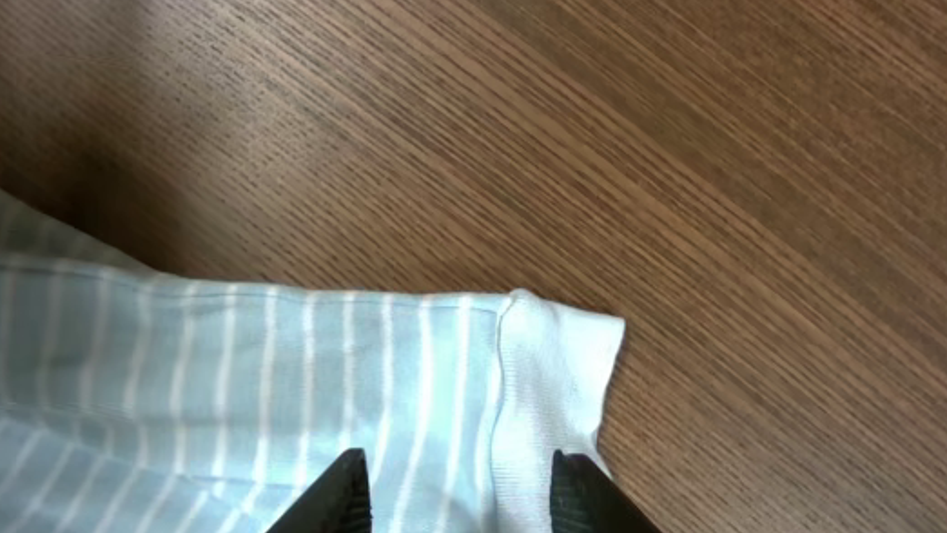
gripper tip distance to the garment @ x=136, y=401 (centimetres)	11.7
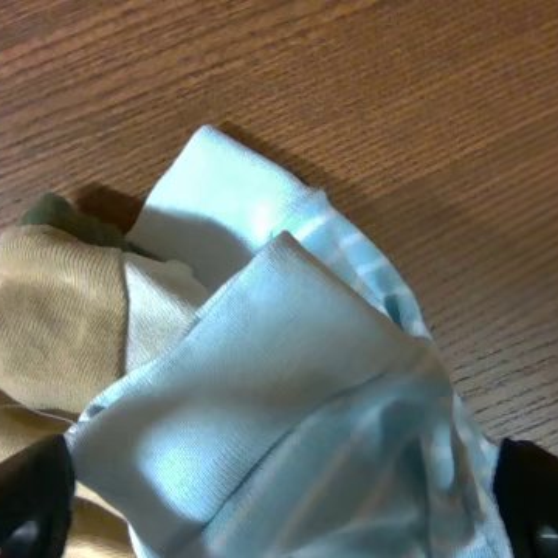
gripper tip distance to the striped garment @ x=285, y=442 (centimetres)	0.6
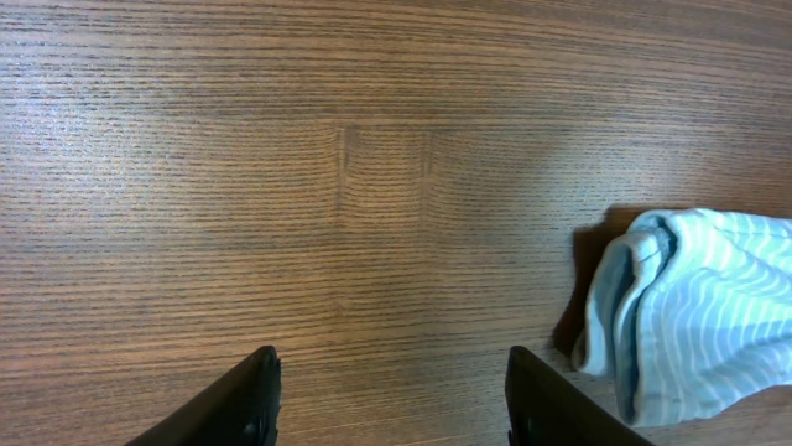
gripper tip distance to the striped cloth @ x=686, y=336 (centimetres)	20.2
